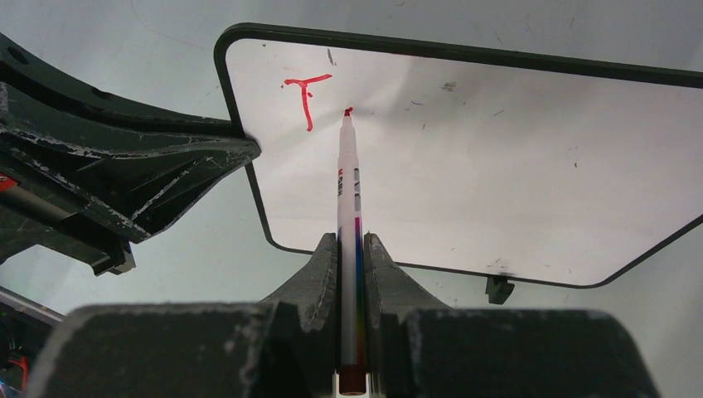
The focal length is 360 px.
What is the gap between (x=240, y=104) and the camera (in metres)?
0.195

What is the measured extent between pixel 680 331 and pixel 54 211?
1.598 feet

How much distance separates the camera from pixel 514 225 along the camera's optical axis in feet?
0.852

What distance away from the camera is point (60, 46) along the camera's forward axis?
0.348m

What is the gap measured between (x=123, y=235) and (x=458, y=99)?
0.609 feet

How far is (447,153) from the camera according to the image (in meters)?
0.209

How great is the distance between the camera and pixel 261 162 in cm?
23.2

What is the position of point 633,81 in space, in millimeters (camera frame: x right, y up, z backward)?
(125, 53, -158)

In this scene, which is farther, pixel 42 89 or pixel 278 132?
pixel 278 132

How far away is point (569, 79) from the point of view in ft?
0.527

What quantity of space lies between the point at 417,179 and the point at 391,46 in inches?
3.71

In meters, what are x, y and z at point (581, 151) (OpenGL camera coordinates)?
(0.125, 0.027, -0.195)

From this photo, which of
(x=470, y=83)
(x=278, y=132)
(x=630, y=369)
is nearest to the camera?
(x=630, y=369)

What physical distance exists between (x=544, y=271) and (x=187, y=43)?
0.390 metres

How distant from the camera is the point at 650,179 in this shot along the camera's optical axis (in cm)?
20.7

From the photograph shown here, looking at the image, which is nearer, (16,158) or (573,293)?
(16,158)

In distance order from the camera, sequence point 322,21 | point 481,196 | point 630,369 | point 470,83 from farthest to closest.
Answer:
point 322,21
point 481,196
point 470,83
point 630,369

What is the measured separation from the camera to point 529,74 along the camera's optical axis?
16.1 centimetres

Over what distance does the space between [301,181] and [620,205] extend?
20.9 centimetres

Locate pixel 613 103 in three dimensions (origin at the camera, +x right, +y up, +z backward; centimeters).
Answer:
(12.3, 4.6, -16.8)

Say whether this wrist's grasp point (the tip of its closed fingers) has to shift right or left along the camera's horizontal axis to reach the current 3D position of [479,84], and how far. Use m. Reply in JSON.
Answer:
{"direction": "right", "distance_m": 0.060}

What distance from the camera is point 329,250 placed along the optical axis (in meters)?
0.119

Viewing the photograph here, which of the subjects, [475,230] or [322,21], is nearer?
[475,230]

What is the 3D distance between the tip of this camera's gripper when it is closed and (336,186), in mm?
100

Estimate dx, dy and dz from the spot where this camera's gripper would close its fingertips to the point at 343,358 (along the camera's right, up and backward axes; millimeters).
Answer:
(-2, -24, 57)

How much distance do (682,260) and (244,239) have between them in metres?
0.415

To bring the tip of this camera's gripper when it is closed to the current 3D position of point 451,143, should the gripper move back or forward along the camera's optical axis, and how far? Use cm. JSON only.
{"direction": "forward", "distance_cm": 5.2}
